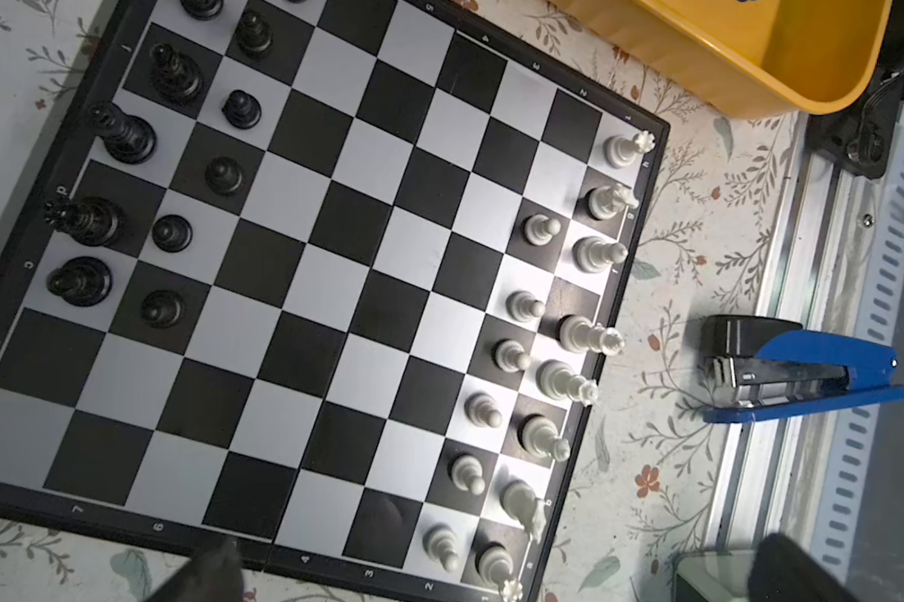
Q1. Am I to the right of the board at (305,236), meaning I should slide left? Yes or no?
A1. Yes

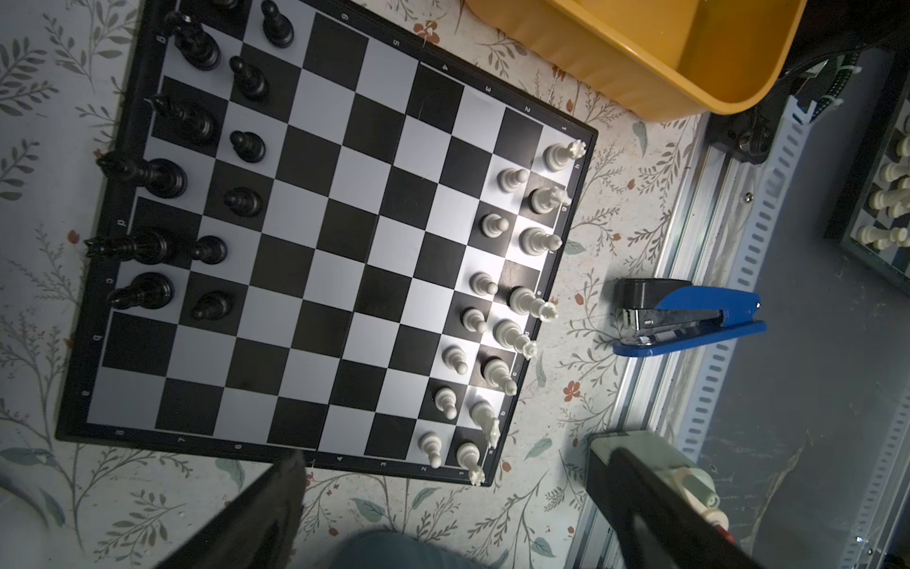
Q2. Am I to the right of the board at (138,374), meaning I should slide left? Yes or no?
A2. Yes

